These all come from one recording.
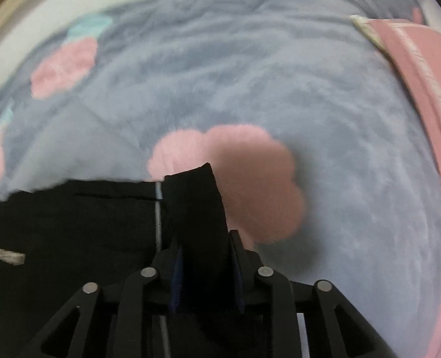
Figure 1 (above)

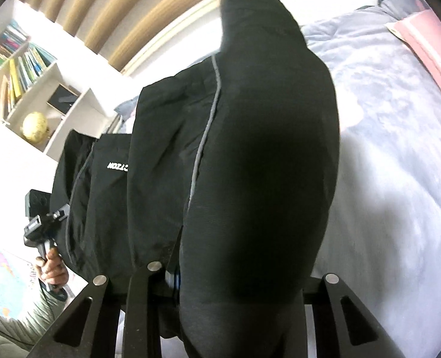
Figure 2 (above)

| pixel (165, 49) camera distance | 67.1 cm |
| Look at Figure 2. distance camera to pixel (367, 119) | 24.2 cm |
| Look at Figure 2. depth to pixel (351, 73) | 28.9 cm |
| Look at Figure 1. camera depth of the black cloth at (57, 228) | 15.8 cm |
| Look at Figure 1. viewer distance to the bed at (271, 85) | 20.7 cm |
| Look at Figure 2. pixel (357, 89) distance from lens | 27.2 cm |
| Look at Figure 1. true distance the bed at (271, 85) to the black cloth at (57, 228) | 29.8 cm |
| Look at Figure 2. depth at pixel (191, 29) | 56.7 cm |
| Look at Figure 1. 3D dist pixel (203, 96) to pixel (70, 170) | 19.4 cm |
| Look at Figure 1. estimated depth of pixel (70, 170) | 20.1 cm |
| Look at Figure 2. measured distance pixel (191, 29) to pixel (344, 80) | 60.9 cm |
